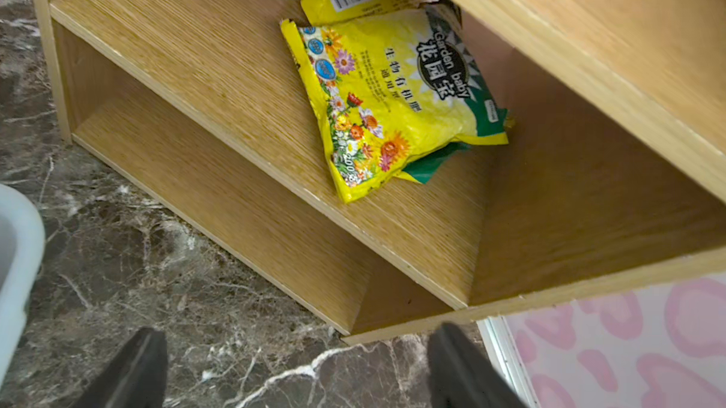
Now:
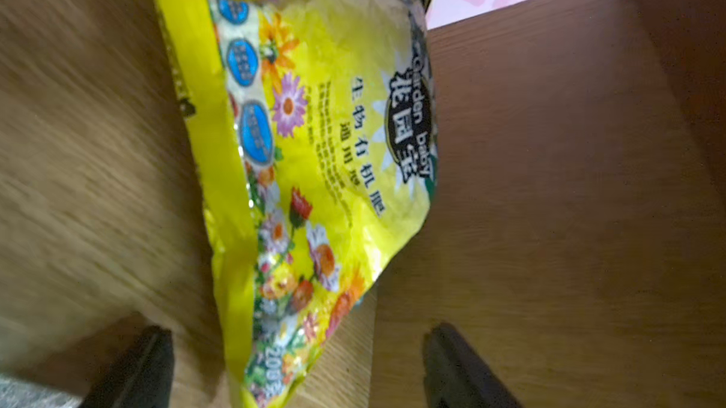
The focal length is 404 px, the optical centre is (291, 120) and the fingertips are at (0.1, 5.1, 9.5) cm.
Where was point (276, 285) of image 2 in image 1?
[340, 124]
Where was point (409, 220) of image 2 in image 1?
[446, 118]
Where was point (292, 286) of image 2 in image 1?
[349, 126]
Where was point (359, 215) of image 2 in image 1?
[398, 108]
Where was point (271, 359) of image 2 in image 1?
[347, 160]
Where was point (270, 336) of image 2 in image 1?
[343, 148]
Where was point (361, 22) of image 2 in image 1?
[384, 23]
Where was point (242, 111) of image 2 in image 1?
[316, 62]
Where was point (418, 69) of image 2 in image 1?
[441, 38]
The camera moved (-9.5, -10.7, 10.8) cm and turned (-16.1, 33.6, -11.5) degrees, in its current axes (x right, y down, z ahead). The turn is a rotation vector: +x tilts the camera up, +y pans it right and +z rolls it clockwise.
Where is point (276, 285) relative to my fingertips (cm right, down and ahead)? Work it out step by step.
Same point in image 1: (340, 124)
Lens distortion: small
Without the rotation = (340, 124) rotated by (16.1, -33.6, 11.5) degrees = (96, -17)
Shift in y = -17 - 285 = -302 px
Pixels from centre = -17 - 120 = -137 px
Depth = (focal length × move down - pixels from centre × move ahead) / shift = (404 × (-10.7) - (-137) × 10.8) / (-302) = (-4322.8 - (-1479.6)) / (-302) = -2843.2 / (-302) = 9.4 cm
Right of the camera ≈ -0.4 cm
Down from the camera ≈ 3.6 cm
From the fingertips = (right, down, depth) - fingertips = (-0.4, 3.6, 9.4) - (0.1, 5.1, 9.5) = (-0.5, -1.5, -0.1) cm
Is that point where the fingertips would close? maybe
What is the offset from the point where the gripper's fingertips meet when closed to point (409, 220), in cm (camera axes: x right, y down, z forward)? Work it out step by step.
Same point in image 1: (446, 118)
Lens distortion: small
Without the rotation = (446, 118) rotated by (16.1, -33.6, 11.5) degrees = (211, 8)
Shift in y = 8 - 220 = -212 px
Pixels from centre = 8 - 120 = -112 px
Depth = (focal length × move down - pixels from centre × move ahead) / shift = (404 × (-10.7) - (-112) × 10.8) / (-212) = (-4322.8 - (-1209.6)) / (-212) = -3113.2 / (-212) = 14.7 cm
Right of the camera ≈ 4.3 cm
Down from the camera ≈ 3.4 cm
From the fingertips = (right, down, depth) - fingertips = (4.3, 3.4, 14.7) - (0.1, 5.1, 9.5) = (4.2, -1.7, 5.2) cm
Is that point where the fingertips would close? no
